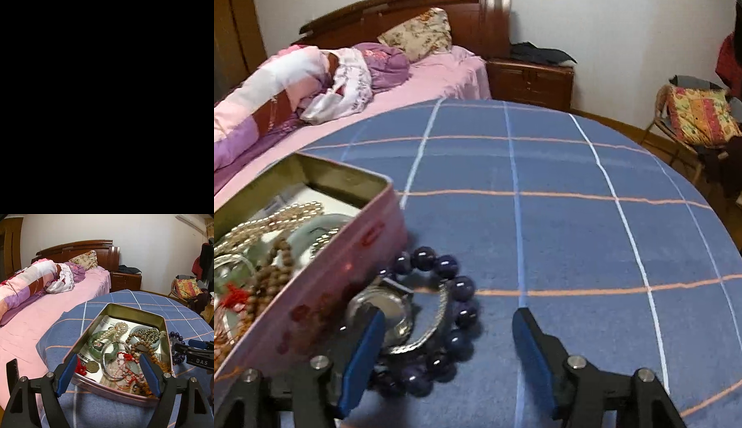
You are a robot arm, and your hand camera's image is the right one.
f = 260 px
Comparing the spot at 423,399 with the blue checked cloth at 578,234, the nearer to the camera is the spot at 423,399.
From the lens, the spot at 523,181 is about 217 millimeters away.
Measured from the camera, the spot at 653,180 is 223 millimeters away.
